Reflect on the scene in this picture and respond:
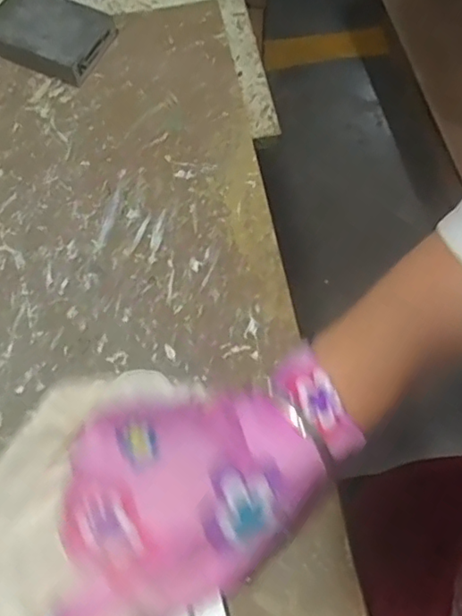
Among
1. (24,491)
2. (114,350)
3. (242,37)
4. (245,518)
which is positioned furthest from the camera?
(242,37)

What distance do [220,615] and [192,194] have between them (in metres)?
0.305

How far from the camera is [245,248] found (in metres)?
0.453

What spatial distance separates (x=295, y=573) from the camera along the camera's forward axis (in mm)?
370

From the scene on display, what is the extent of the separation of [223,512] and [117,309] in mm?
216

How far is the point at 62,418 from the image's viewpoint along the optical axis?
353mm

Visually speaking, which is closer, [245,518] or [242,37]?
[245,518]

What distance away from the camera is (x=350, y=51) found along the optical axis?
1.743 m

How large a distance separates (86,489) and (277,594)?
17.0 cm

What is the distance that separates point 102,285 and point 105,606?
9.39 inches

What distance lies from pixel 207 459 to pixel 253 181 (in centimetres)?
27.6

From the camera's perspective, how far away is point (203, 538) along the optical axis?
0.833ft

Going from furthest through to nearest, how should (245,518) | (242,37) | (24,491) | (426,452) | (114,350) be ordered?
(426,452)
(242,37)
(114,350)
(24,491)
(245,518)

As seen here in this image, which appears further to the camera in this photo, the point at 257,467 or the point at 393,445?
the point at 393,445

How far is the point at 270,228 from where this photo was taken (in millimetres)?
457

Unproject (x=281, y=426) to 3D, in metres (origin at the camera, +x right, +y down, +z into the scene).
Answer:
(0.024, 0.057, 0.280)

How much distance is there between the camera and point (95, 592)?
0.263m

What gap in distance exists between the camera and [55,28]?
506 millimetres

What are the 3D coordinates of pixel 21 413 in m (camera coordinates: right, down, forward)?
(-0.147, 0.074, 0.407)

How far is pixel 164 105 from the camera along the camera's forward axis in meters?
0.510

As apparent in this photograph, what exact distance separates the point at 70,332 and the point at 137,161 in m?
0.159

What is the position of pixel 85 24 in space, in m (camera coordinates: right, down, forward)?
(-0.130, -0.253, 0.506)

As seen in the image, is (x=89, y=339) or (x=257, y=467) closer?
(x=257, y=467)
